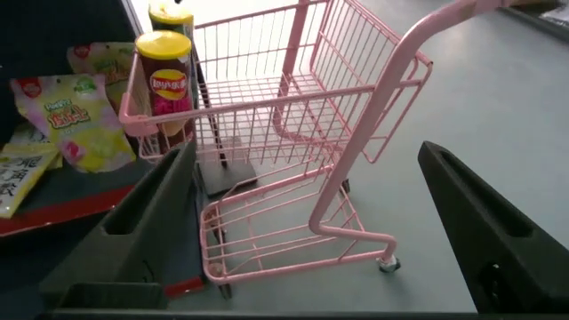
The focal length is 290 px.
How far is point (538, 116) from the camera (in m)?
1.673
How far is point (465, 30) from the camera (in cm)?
238.7
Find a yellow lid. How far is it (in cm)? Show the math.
Pixel: (164, 44)
Opposite edges: (136, 44), (190, 44)
Apparent size = 190 − 136 = 54 px
Physical size ≈ 6.6 cm
Depth = focal length × physical size ÷ apparent size = 290 × 6.6 ÷ 54 = 35.4 cm
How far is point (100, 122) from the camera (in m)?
0.567
